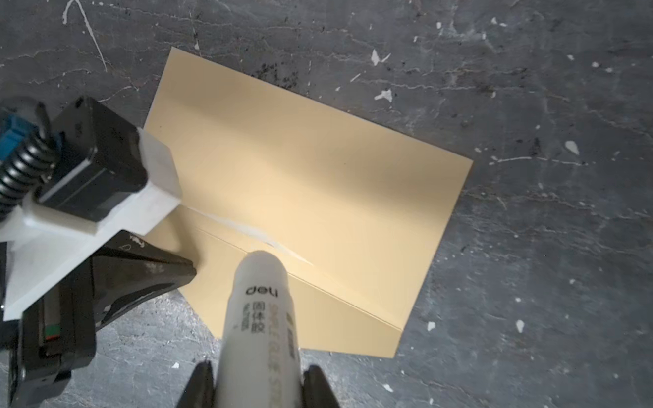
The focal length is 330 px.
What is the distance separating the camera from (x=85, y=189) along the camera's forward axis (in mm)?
100

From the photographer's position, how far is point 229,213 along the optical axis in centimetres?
23.0

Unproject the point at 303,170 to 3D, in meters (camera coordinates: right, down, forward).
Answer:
(-0.018, -0.022, 0.230)

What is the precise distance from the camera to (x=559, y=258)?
0.232m

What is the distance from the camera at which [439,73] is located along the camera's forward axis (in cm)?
22.9

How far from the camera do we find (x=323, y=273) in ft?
0.761

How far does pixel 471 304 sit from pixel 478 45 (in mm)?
152

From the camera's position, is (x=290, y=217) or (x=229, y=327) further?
(x=290, y=217)

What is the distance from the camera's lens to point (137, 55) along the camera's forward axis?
0.228 meters

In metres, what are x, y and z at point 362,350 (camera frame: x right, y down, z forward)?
(0.021, 0.091, 0.234)

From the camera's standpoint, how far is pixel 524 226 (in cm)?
23.2

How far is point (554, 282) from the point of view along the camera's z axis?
0.764ft

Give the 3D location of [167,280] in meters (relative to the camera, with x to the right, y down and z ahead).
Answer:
(-0.102, 0.046, 0.198)

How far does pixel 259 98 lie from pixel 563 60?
18.7 centimetres

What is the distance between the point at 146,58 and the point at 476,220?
0.254m

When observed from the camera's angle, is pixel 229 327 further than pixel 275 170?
No

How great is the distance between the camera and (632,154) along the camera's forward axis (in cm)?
23.1

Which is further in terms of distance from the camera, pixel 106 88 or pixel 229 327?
pixel 106 88

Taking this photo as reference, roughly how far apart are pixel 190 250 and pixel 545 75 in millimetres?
252

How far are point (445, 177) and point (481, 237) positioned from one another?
0.041 m

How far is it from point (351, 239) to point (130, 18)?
22.8cm
